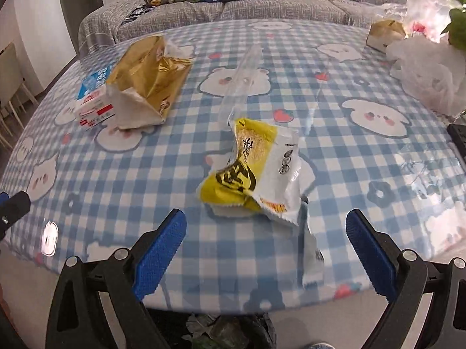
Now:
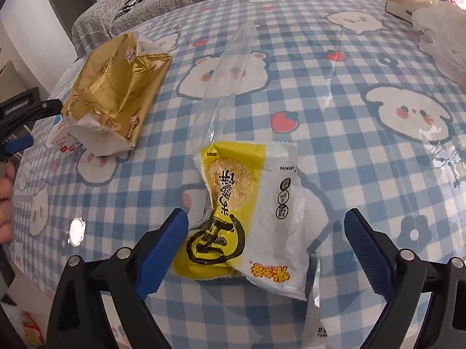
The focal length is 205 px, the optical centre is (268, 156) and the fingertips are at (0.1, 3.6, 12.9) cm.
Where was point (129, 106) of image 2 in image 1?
[156, 94]
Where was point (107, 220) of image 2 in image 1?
[129, 178]
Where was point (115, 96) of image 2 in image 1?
[145, 84]
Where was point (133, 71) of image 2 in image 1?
[159, 68]
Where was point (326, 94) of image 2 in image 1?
[313, 100]
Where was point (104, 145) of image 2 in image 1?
[137, 117]
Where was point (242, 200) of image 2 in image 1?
[256, 159]
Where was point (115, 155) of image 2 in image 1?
[141, 129]
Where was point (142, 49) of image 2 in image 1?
[168, 52]
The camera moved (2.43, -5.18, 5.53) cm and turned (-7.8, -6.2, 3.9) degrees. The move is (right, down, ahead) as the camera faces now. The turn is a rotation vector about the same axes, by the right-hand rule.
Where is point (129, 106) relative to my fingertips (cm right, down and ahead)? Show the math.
In image 1: (156, 94)
Lens distortion: too large to triangulate
Depth ≈ 18.6 cm
Right of the camera ≈ -15.6 cm
Down from the camera ≈ -5.5 cm
From the fingertips = (right, down, depth) - fingertips = (-15.6, -5.5, 18.6) - (0.1, 3.6, 12.9) = (-15.7, -9.1, 5.7) cm
Would closing now pinch that exact spot? no
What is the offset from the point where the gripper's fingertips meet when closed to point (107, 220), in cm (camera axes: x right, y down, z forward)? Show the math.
In image 1: (129, 178)
Lens distortion: too large to triangulate
Depth ≈ 13.8 cm
Right of the camera ≈ -14.8 cm
Down from the camera ≈ 5.9 cm
From the fingertips = (right, down, depth) - fingertips = (-14.8, 5.9, 13.8) - (0.1, 3.6, 12.9) = (-14.9, 2.3, 0.9) cm
Would closing now pinch that exact spot? no
